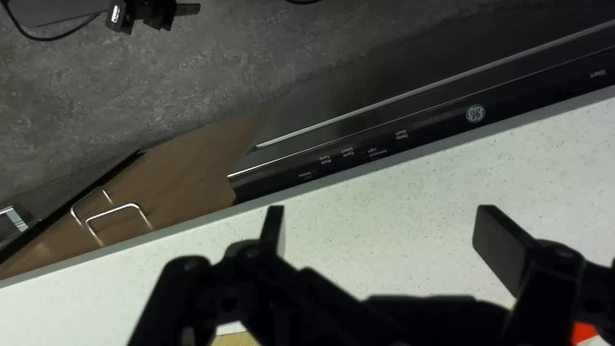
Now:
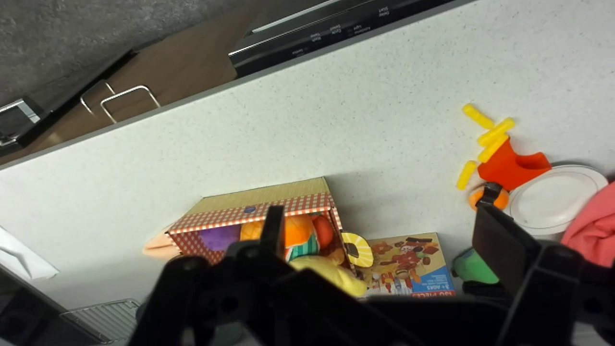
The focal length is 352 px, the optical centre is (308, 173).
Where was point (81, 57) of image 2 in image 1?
[90, 154]
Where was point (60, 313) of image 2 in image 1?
out of view
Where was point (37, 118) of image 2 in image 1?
[25, 226]
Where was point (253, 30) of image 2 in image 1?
[258, 145]
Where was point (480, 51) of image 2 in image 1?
[521, 182]
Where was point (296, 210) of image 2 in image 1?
out of view
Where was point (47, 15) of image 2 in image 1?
[62, 116]
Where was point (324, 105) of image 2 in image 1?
[336, 237]
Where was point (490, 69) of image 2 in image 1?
[535, 202]
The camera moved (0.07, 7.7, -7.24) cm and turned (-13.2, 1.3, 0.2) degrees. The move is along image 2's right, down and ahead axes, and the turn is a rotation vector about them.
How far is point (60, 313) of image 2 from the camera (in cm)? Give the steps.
In image 1: out of view, so can't triangulate
Depth by eye ≈ 91.8 cm
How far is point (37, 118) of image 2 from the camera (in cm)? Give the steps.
In image 1: (25, 226)
Lens distortion: small
With the camera's turn undone = (25, 226) rotated by (13.2, -1.3, -0.2) degrees = (14, 146)
Shift in y = 146 - 118 = 28 px
Pixels from centre = 146 - 173 = -27 px
Depth = (focal length · move down - pixels from centre · move ahead) / shift = (352 · 7.7 - (-27) · (-7.24)) / 28 = (2710.4 - 195.48) / 28 = 2514.92 / 28 = 89.8 cm
